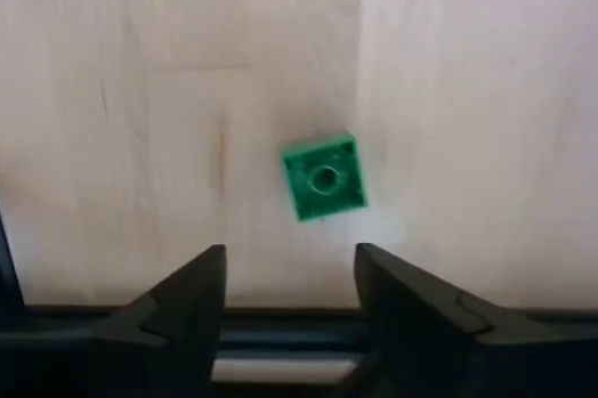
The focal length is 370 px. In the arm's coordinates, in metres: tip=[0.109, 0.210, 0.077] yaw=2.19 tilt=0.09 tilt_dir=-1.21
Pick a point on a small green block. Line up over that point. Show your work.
Small green block: at (324, 178)
Going straight down, the gripper lands at: (289, 198)
Error right in the picture: about 0.014 m
Error up in the picture: about 0.008 m
Picture right, in the arm's axes = (cos(yaw), sin(yaw)) = (cos(2.19), sin(2.19)) = (-0.580, 0.814)
Picture up, in the arm's axes = (-sin(yaw), cos(yaw)) = (-0.814, -0.580)
Move = error right * picture right + error up * picture up = 0.014 * (-0.580, 0.814) + 0.008 * (-0.814, -0.580) = (-0.015, 0.007) m
Goal = tip + move = (0.109, 0.210) + (-0.015, 0.007) = (0.094, 0.217) m
Length of the move = sqrt((-0.015)^2 + 0.007^2) = 0.017 m
Lined up before the move (within 0.02 m)? 0.017 < 0.02, so yes
